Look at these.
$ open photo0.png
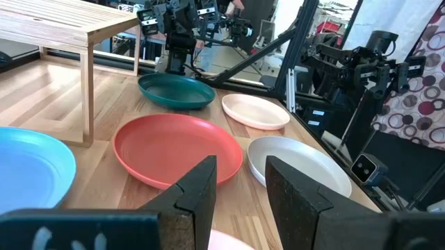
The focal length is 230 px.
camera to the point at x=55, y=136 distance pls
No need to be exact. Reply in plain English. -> Estimated at 33 centimetres.
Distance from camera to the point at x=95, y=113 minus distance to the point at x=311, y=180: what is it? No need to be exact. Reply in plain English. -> About 36 centimetres.
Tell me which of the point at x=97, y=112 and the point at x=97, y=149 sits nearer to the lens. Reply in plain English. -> Looks like the point at x=97, y=149.
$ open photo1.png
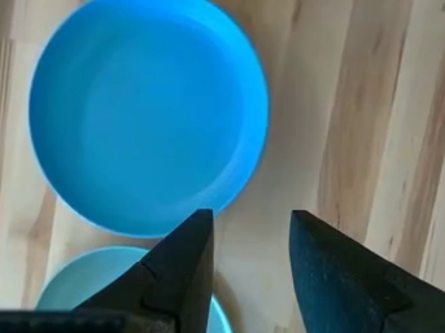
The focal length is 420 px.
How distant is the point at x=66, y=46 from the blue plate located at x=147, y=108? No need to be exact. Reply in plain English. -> Roughly 8 centimetres.
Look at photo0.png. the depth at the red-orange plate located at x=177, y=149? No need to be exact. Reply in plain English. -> It's roughly 39 centimetres from the lens.
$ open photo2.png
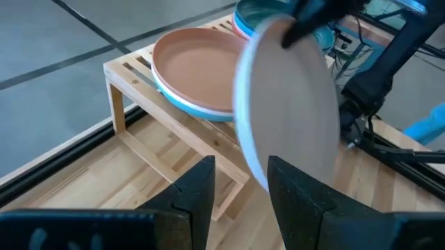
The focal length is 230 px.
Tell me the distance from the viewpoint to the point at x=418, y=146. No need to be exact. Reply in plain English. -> 66 centimetres or so.
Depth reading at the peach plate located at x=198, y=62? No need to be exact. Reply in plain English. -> Its depth is about 34 centimetres.
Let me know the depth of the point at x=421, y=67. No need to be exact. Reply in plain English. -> The point at x=421, y=67 sits about 284 centimetres away.
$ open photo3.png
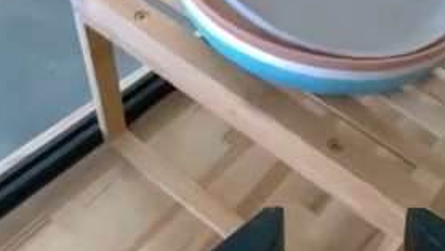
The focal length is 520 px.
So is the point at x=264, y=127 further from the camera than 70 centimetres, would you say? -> No
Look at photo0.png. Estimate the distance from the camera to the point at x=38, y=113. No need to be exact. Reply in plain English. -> 39 centimetres, roughly.
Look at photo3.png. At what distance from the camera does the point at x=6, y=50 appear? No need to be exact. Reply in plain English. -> Roughly 173 centimetres from the viewpoint.
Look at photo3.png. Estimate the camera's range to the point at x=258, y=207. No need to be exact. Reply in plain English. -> I'd estimate 43 centimetres.
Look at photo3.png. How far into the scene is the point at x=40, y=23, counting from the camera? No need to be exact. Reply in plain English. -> Close to 182 centimetres.
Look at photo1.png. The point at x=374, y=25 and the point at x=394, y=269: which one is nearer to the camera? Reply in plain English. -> It looks like the point at x=394, y=269 is nearer.
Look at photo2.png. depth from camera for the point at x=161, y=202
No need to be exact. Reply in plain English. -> The point at x=161, y=202 sits about 6 centimetres away.
